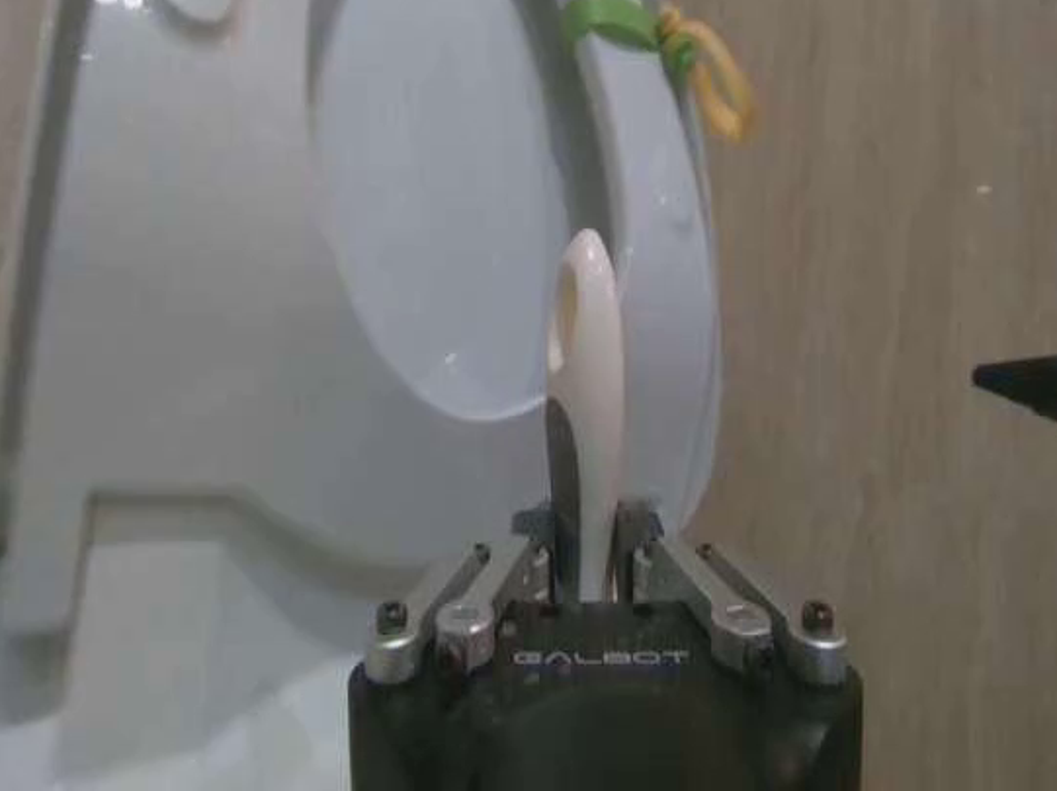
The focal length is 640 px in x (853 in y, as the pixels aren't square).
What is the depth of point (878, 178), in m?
0.684
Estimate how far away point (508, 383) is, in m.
0.437
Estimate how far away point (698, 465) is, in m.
0.459
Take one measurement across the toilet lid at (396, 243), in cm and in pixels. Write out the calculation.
Physical span ~ 38.1 cm
Edge pixels: (24, 243), (710, 243)
Span in pixels = 710 - 24 = 686 px
